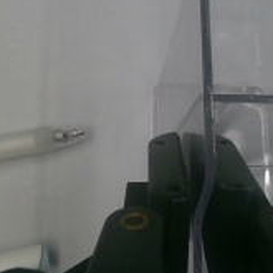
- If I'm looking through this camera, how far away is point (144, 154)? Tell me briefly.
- Seen from the camera, point (144, 154) lies at a depth of 17.4 centimeters.
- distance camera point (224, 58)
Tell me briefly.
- Looking through the camera, point (224, 58) is about 19.4 centimeters away.
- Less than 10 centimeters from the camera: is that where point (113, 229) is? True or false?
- true
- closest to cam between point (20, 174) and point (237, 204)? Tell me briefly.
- Checking point (20, 174) against point (237, 204), the one with less depth is point (237, 204).
